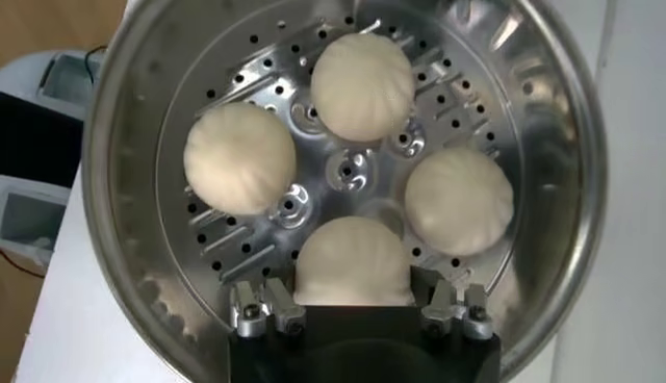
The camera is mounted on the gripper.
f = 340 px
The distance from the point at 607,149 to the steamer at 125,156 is 11.5 inches.
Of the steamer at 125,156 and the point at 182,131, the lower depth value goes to the steamer at 125,156.
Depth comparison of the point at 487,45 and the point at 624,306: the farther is the point at 624,306.
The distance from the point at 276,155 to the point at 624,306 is 17.1 inches.
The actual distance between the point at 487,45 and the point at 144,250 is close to 10.9 inches.
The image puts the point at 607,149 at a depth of 7.8 inches.
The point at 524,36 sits 8.5 inches from the camera.
